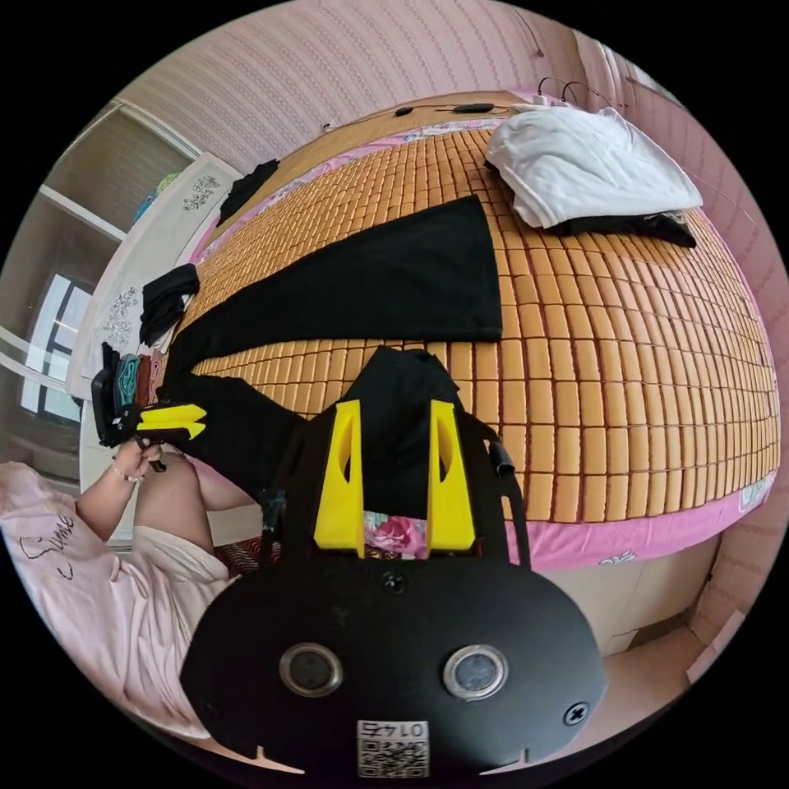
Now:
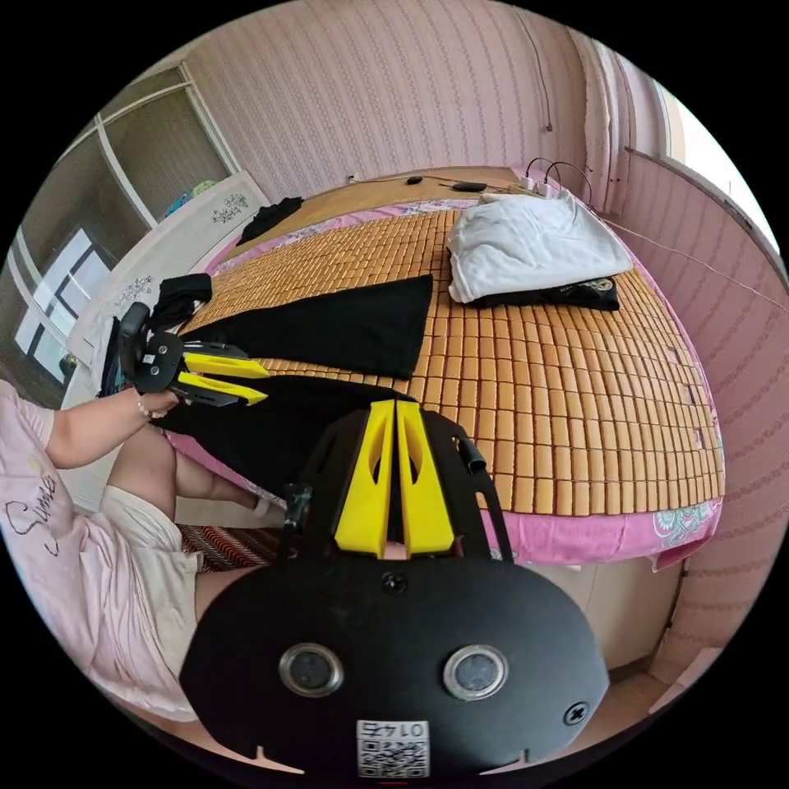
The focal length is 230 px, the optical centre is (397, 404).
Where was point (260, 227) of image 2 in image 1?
[237, 201]
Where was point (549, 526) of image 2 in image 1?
[671, 524]
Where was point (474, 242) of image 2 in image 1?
[533, 153]
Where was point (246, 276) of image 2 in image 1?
[233, 252]
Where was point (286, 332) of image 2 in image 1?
[292, 302]
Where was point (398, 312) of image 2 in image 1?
[448, 247]
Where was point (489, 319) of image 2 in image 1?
[579, 250]
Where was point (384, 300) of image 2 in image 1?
[421, 234]
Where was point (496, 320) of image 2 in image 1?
[587, 252]
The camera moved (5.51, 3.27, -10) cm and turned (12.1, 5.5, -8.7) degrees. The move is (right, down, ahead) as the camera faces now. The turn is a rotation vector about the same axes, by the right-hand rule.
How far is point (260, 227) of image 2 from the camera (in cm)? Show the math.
In image 1: (237, 201)
Lens distortion: too large to triangulate
Depth by eye ≈ 103.7 cm
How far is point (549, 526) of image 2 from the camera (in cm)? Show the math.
In image 1: (671, 524)
Lens distortion: too large to triangulate
Depth by eye ≈ 18.1 cm
